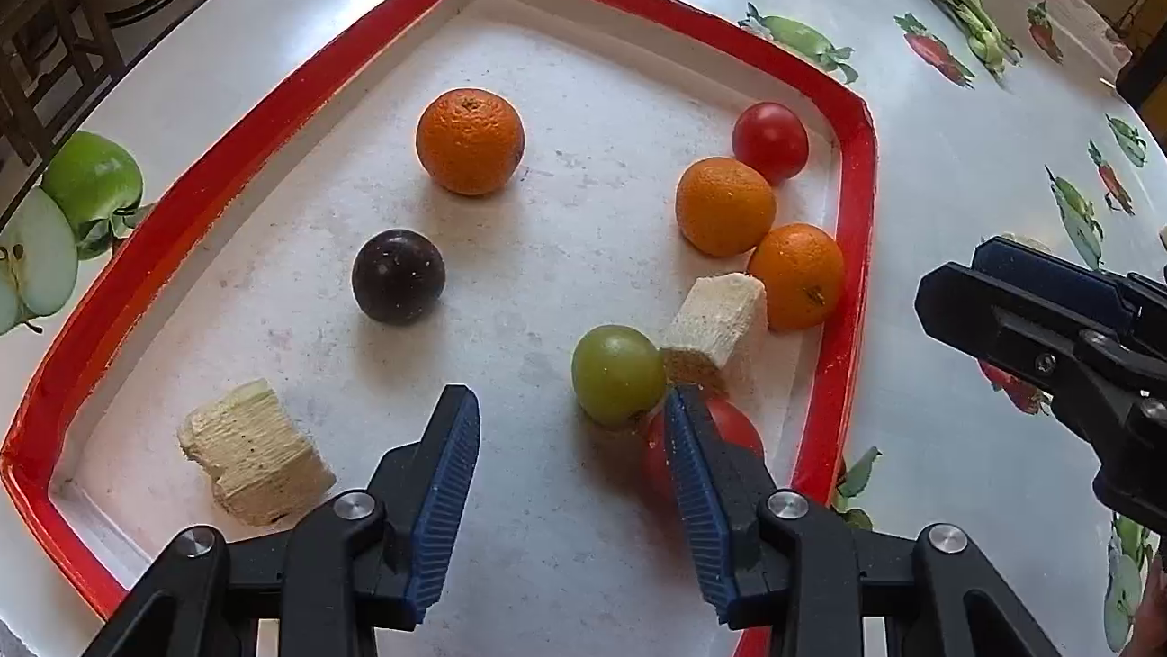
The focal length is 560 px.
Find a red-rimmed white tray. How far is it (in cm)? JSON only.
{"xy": [853, 241], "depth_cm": 18.7}
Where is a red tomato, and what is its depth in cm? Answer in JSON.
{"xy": [771, 141], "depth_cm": 20.2}
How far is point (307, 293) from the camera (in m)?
0.160
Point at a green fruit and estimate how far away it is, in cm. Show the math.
Location: (617, 374)
Edge pixels: (608, 324), (628, 426)
Apparent span = √((628 − 608)² + (426 − 324)²) = 104 px
True span ≈ 2.9 cm
Distance from the camera = focal length × true span ÷ apparent span = 560 × 2.9 ÷ 104 = 15.6 cm
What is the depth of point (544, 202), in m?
0.194
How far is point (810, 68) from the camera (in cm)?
22.8
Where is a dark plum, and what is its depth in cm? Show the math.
Location: (397, 277)
Edge pixels: (375, 321), (419, 233)
Apparent span = √((419 − 375)² + (321 − 233)²) = 98 px
True span ≈ 2.8 cm
Distance from the camera = focal length × true span ÷ apparent span = 560 × 2.8 ÷ 98 = 16.0 cm
